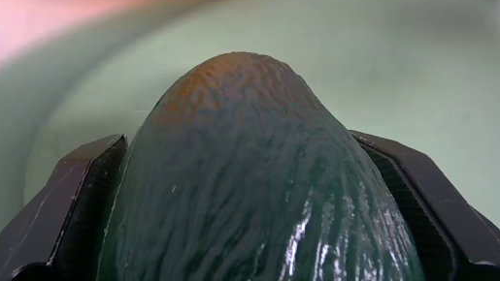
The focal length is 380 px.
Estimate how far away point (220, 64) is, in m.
0.10
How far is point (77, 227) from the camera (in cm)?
6.3
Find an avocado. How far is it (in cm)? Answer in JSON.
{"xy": [257, 229], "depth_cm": 5.5}
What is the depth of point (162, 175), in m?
0.06
